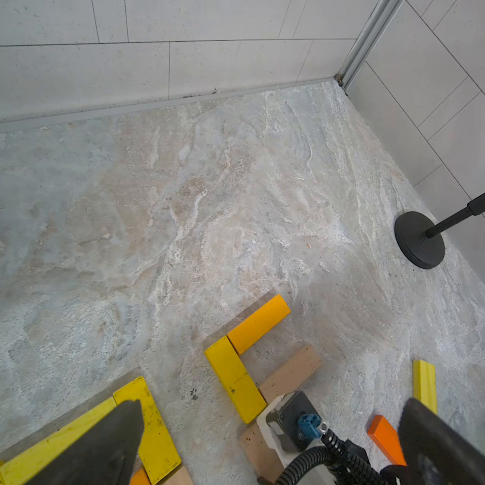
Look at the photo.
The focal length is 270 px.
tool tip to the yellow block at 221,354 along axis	17 cm
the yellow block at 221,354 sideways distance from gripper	6 cm left
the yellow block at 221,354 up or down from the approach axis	down
